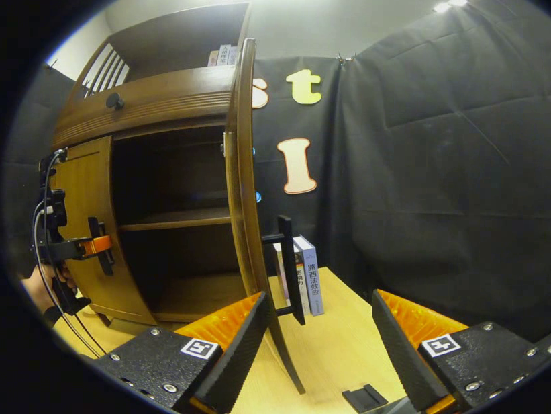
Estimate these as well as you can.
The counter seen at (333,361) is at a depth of 35.4 cm.
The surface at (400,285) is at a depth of 65.4 cm.
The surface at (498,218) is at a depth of 32.8 cm.
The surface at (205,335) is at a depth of 9.0 cm.
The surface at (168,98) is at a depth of 36.6 cm.
